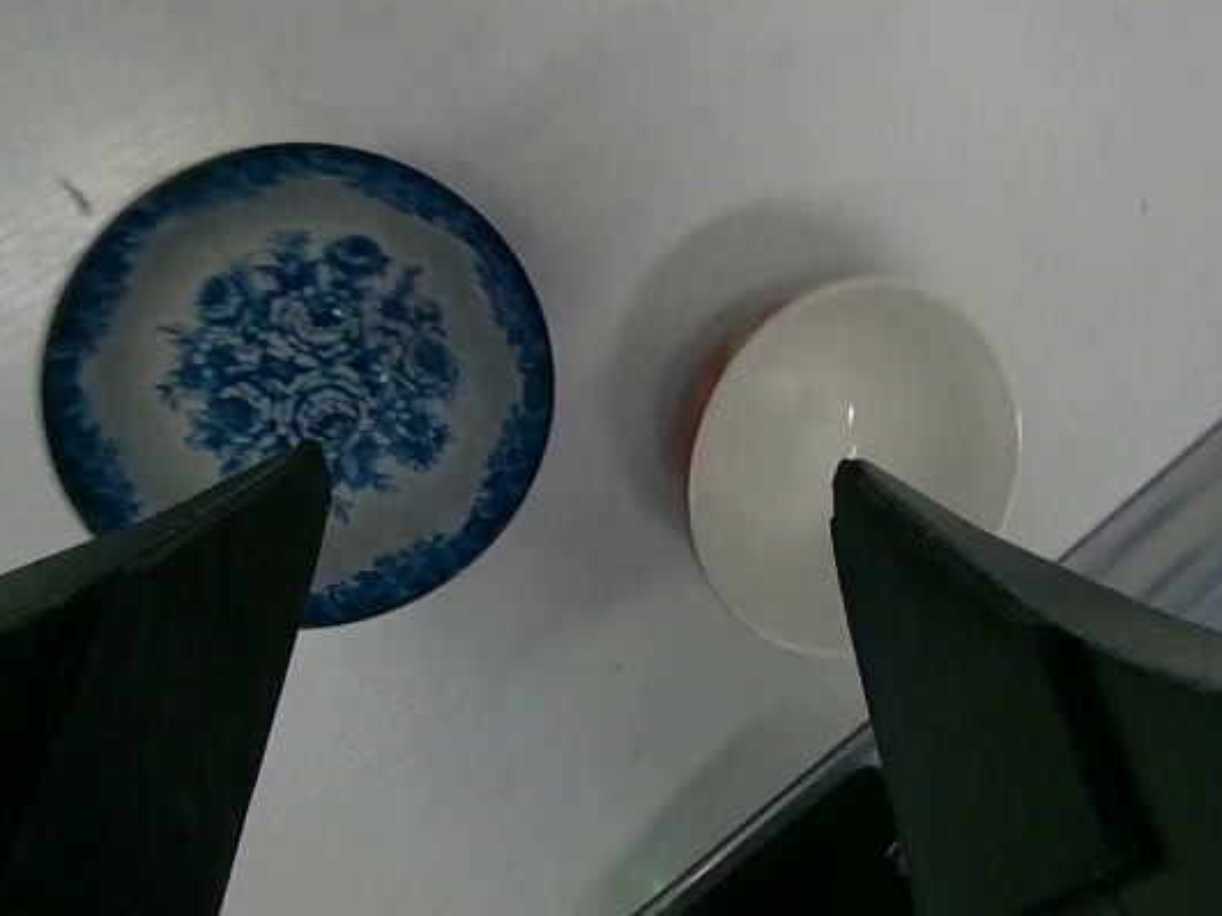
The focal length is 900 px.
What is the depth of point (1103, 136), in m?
0.358
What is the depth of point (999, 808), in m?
0.085
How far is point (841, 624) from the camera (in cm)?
28.6
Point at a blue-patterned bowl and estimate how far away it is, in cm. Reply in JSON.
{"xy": [298, 293], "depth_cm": 25.3}
